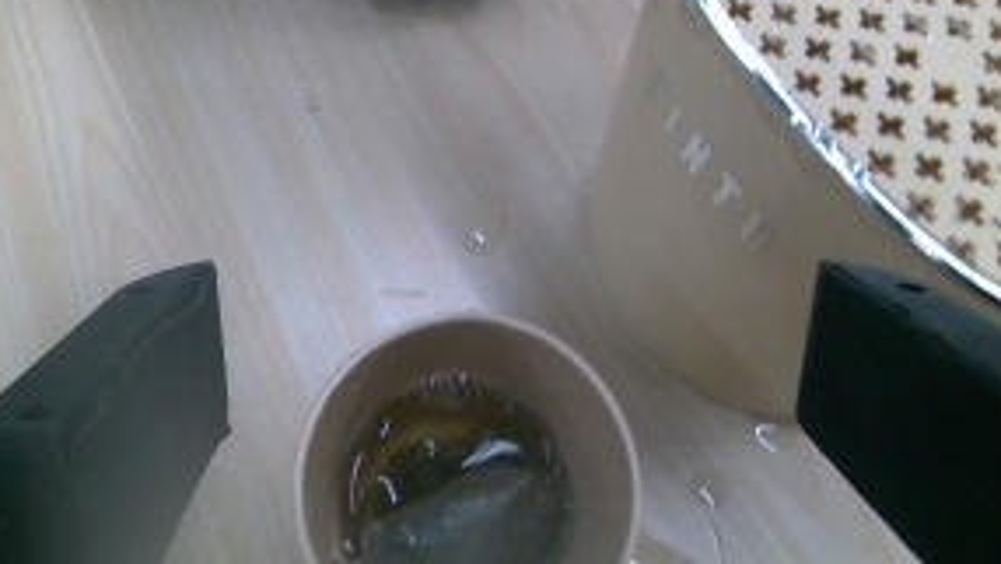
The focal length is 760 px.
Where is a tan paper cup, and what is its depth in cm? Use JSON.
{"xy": [505, 352], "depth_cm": 18.4}
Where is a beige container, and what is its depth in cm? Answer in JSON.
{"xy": [904, 103], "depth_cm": 18.0}
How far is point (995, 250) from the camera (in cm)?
16.5
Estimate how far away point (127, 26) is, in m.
0.300
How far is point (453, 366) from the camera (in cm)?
19.5
